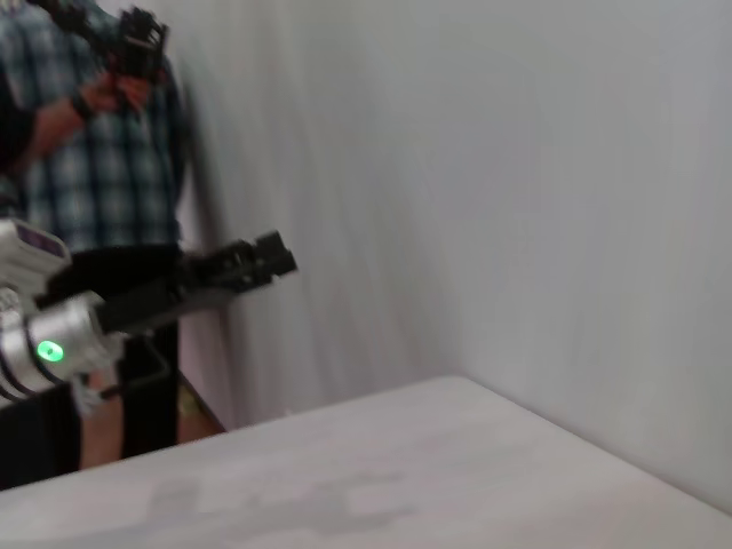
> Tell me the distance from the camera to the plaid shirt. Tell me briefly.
Roughly 132 cm from the viewpoint.
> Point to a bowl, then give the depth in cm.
There isn't a bowl in this view.
